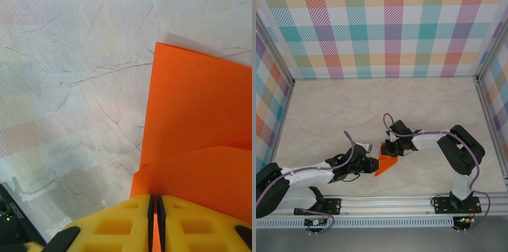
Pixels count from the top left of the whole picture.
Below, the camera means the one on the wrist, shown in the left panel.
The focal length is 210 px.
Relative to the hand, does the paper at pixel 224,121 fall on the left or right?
Right.
